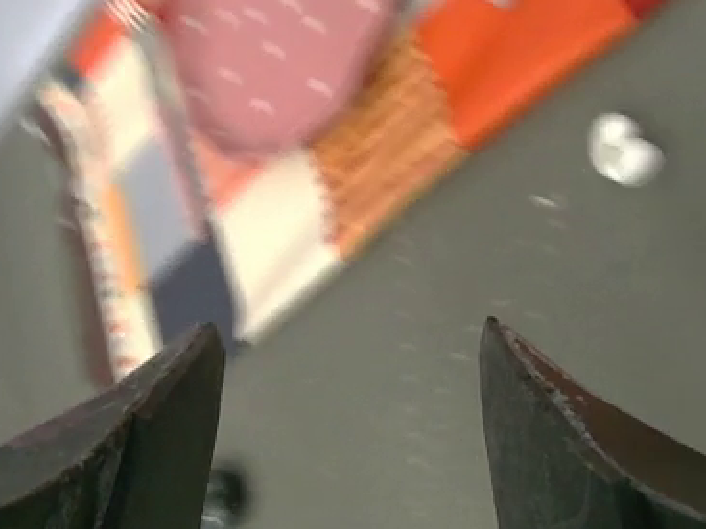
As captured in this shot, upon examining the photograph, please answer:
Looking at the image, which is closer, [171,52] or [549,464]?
[549,464]

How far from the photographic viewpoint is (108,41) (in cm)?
56.5

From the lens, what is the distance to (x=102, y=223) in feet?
1.82

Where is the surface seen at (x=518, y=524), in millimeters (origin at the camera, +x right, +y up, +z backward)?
(25, -39, -113)

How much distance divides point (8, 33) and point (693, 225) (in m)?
0.65

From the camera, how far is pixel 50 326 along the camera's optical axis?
0.60 m

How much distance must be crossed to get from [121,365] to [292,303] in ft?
0.58

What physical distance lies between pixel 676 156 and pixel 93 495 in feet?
0.83

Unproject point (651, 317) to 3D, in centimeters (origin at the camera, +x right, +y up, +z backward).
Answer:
(11.1, -2.0, -27.8)

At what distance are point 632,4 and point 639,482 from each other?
0.26 m

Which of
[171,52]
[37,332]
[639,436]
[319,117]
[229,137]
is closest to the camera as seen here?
[639,436]

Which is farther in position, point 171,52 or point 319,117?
point 171,52

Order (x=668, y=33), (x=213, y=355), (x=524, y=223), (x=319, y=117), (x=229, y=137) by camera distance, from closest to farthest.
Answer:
(x=213, y=355) < (x=668, y=33) < (x=524, y=223) < (x=319, y=117) < (x=229, y=137)

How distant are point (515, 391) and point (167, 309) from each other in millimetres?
403

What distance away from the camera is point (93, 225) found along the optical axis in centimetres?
56.4

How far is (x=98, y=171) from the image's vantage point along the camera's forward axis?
562 millimetres

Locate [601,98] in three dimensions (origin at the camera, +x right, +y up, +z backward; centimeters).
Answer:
(9.9, 6.6, -29.6)

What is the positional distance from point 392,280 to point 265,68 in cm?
14.9

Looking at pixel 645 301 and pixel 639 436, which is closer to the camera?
pixel 639 436

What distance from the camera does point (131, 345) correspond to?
517 millimetres

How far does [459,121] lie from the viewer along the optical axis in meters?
0.33

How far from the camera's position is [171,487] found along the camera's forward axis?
11.0 cm

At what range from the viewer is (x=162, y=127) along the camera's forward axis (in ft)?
1.66
